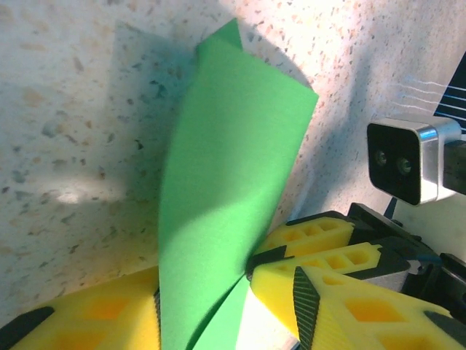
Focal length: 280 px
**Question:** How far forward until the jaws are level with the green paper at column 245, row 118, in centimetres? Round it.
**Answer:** Around 3cm to go.

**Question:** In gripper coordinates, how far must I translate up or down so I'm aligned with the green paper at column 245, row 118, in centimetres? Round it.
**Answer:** The gripper should go 5cm up.

